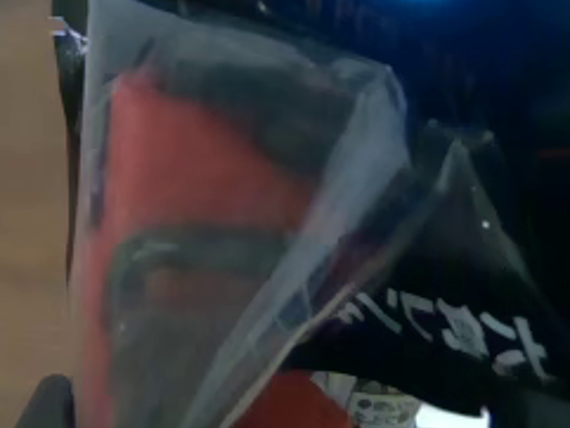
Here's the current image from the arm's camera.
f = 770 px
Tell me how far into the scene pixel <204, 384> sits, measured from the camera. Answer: About 7.4 cm
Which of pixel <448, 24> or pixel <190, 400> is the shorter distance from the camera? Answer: Pixel <190, 400>
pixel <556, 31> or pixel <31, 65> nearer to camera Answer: Pixel <556, 31>
